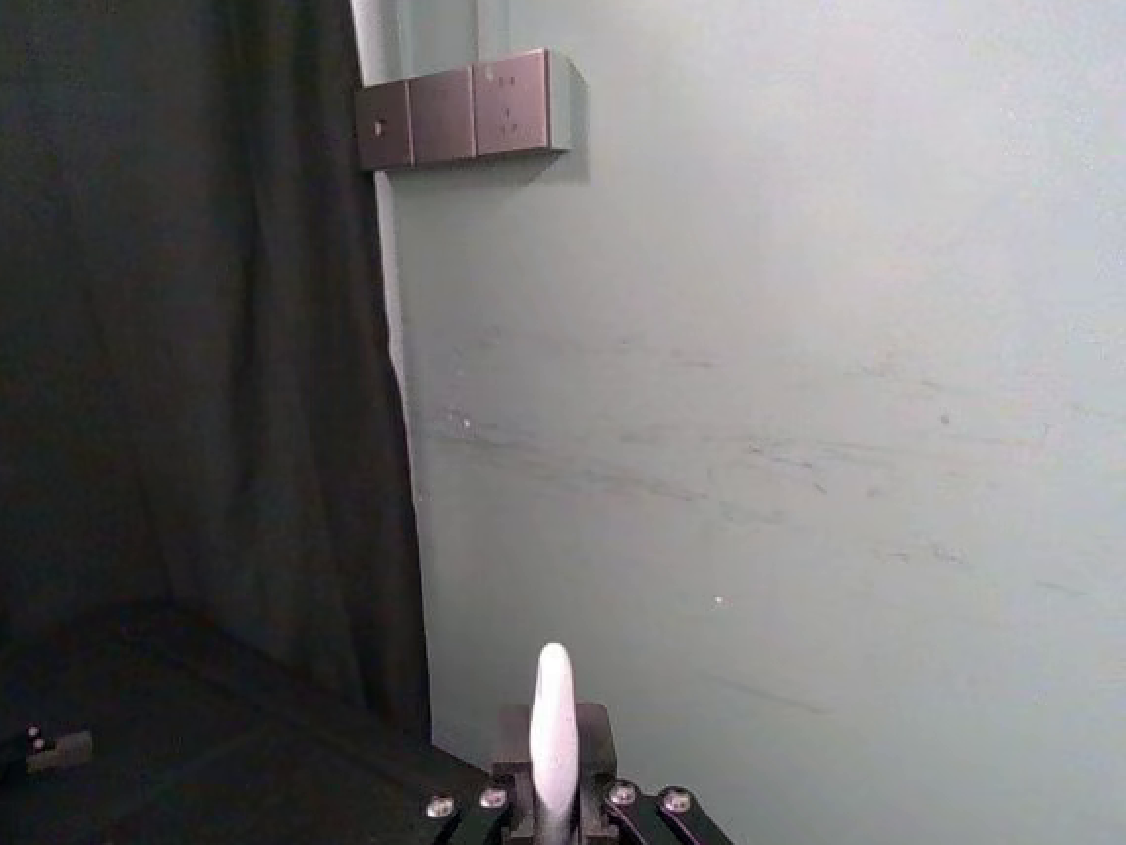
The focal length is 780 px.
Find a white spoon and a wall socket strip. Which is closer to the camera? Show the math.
White spoon: pixel (551, 743), depth ≈ 14.1 cm
Wall socket strip: pixel (458, 107), depth ≈ 78.0 cm
Depths: 14.1 < 78.0
Closer: white spoon
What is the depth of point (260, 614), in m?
0.982
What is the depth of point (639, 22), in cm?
68.3
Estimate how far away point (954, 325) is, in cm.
59.2
